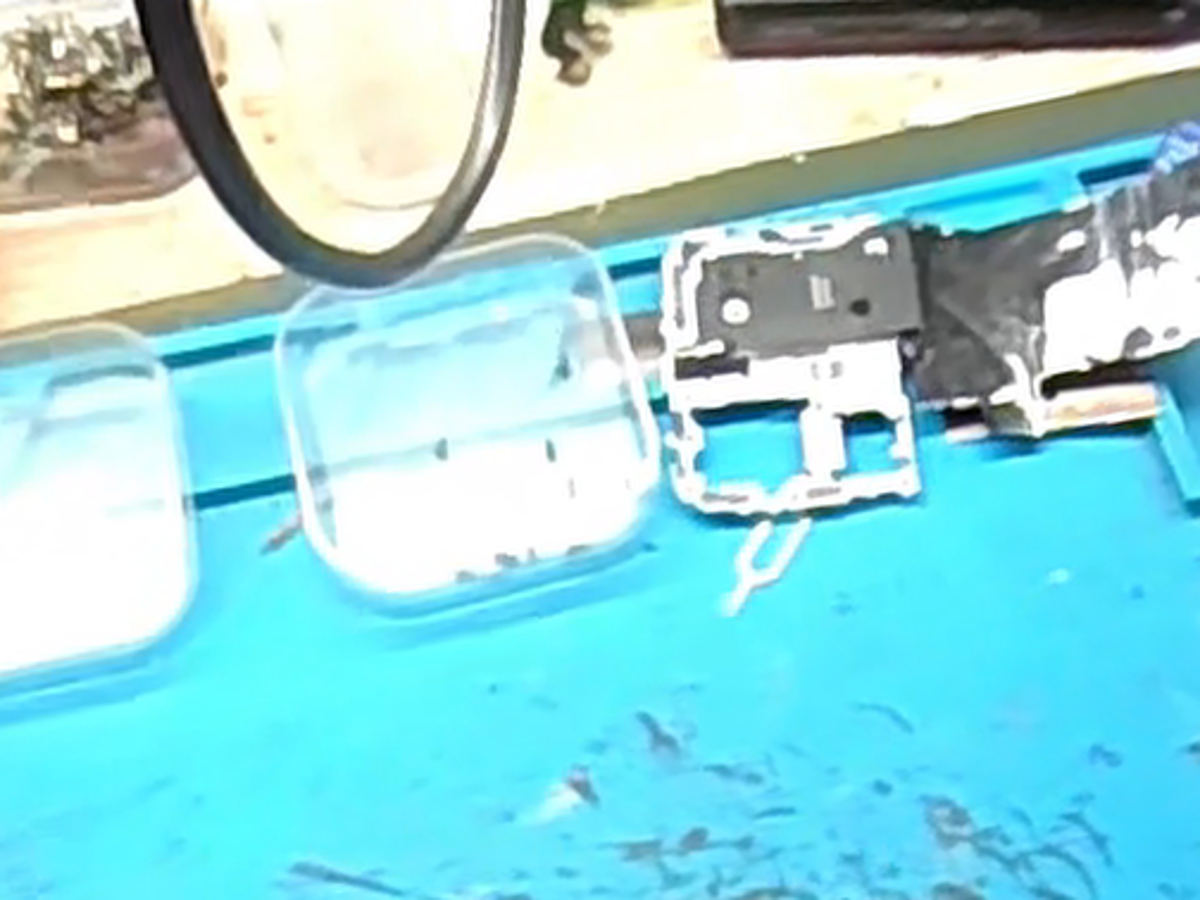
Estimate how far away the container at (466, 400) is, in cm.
35.2
